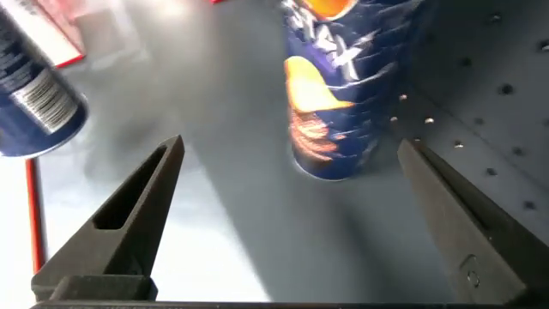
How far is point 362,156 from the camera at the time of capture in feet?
0.62

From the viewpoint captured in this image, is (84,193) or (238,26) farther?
(238,26)

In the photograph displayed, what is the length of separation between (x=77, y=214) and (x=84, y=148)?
0.07 m

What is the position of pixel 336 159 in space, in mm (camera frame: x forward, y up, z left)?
(188, -4, -42)

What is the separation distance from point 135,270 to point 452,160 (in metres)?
0.20

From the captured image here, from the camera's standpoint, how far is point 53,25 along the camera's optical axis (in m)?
0.28

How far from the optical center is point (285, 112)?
0.26 metres

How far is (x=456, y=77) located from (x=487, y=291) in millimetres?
126

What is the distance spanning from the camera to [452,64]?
15.6cm

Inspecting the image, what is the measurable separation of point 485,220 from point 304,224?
0.445 feet

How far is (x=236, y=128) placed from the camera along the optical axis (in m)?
0.26

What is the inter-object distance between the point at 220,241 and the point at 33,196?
0.17 meters

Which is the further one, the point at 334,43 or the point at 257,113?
the point at 257,113

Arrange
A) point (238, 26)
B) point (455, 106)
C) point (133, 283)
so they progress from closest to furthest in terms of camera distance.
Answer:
point (133, 283) → point (455, 106) → point (238, 26)

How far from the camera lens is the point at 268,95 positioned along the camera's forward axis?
0.27 m

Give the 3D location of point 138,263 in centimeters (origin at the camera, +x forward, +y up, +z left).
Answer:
(8.1, -3.2, 3.9)

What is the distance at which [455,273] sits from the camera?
0.09m

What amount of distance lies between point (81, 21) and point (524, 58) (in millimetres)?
457

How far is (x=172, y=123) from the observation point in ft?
0.87

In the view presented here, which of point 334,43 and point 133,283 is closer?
point 133,283

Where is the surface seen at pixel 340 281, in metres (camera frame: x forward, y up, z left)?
(0.186, -0.085, -0.044)

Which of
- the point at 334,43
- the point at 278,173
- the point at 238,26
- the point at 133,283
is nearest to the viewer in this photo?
the point at 133,283

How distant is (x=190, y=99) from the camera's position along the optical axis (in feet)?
0.92
